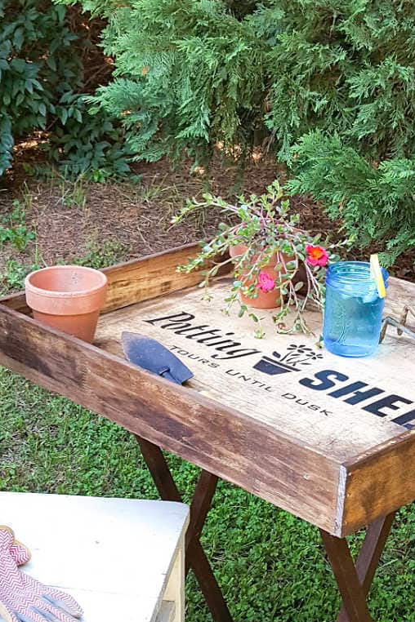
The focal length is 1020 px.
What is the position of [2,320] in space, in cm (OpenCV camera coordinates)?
(-40, 2, 197)

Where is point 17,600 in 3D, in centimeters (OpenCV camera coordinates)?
(-33, 50, 173)

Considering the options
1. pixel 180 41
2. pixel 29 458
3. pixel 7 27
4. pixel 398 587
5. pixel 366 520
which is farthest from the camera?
pixel 7 27

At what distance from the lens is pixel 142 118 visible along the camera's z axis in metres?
4.62

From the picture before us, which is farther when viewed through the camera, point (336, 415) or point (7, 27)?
point (7, 27)

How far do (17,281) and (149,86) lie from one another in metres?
0.99

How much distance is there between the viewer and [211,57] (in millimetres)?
4039

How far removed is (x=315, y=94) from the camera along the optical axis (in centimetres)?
394

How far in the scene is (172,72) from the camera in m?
4.28

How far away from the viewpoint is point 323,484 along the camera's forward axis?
1499mm

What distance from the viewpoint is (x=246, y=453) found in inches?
63.1

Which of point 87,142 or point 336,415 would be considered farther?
point 87,142

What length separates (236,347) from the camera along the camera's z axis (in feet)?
6.49

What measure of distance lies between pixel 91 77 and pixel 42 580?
4112 mm

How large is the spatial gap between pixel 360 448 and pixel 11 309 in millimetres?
743

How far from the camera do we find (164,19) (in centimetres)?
418

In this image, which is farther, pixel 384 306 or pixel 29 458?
pixel 29 458

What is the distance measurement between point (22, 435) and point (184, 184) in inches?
79.4

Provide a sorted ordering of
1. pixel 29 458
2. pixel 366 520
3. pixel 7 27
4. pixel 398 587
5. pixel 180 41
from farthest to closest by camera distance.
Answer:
pixel 7 27
pixel 180 41
pixel 29 458
pixel 398 587
pixel 366 520

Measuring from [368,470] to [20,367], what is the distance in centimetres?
77

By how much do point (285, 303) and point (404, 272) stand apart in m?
2.32

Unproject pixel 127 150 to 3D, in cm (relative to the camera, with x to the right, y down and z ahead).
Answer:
(-41, -81, 521)

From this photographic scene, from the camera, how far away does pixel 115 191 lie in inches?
203
